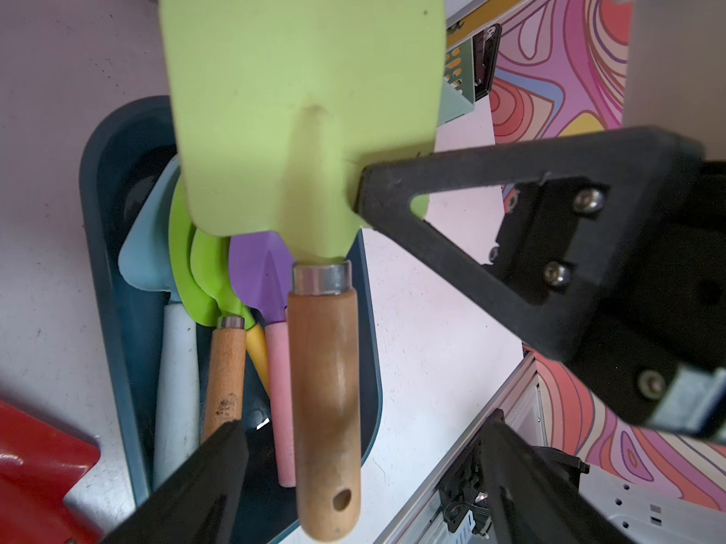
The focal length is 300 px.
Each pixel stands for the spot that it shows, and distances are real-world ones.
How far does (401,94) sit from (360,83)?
0.042 ft

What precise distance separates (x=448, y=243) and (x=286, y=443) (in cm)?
19.0

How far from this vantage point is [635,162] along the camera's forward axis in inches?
3.22

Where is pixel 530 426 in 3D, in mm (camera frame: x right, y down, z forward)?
(347, 300, 639)

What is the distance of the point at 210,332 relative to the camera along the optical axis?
0.727ft

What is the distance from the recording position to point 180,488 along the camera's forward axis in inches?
2.64

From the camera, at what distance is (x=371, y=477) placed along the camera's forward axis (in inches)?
13.00

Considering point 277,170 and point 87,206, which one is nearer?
point 277,170

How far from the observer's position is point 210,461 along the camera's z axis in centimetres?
7.5

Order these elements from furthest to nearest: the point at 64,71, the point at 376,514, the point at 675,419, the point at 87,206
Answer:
the point at 376,514 → the point at 64,71 → the point at 87,206 → the point at 675,419

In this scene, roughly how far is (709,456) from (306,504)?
775 mm

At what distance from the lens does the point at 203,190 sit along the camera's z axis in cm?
8.6

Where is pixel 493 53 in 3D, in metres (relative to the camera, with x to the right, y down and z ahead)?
(0.227, -0.357, 0.526)

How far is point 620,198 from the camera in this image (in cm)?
8.5

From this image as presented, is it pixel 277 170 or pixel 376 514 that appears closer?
pixel 277 170

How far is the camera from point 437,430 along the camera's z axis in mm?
416

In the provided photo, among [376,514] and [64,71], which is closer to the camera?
[64,71]

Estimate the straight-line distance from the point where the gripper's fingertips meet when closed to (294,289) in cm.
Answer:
4.9

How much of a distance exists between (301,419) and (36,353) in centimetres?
16.9

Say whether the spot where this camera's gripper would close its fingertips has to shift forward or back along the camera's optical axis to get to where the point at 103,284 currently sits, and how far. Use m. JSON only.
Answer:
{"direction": "forward", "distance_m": 0.044}

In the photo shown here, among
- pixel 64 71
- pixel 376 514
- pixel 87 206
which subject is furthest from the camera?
pixel 376 514

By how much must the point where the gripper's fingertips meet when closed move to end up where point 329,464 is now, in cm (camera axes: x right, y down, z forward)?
(-1.0, 0.8, 0.2)

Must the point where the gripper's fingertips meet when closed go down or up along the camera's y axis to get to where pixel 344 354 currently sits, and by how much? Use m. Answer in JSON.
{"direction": "up", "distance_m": 0.025}

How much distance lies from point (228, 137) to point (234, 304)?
0.511 feet

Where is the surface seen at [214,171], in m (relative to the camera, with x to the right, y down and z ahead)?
(-0.042, -0.027, 0.085)

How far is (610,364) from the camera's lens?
8.8cm

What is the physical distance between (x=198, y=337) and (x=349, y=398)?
16.7cm
